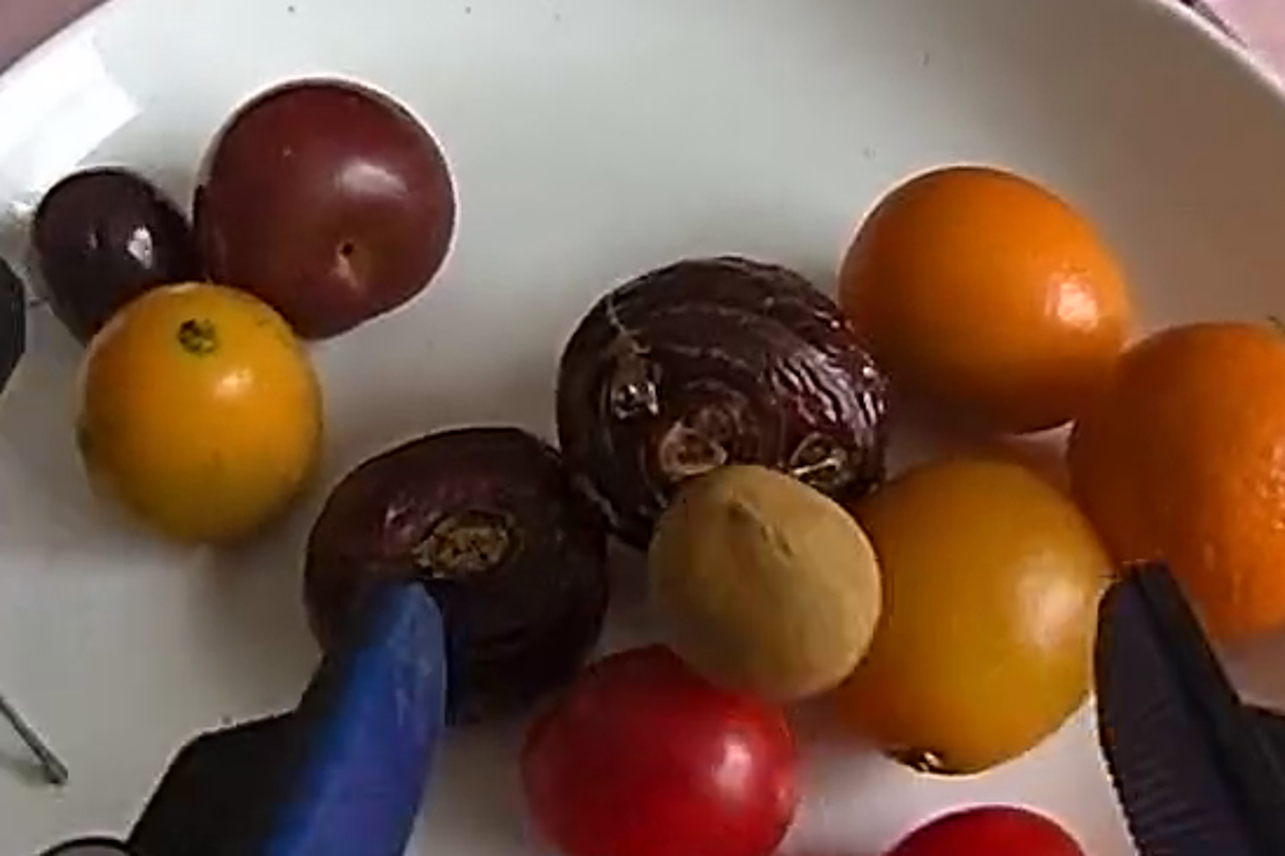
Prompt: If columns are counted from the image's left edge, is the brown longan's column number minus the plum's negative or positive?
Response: positive

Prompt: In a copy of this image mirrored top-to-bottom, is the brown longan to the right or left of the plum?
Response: right

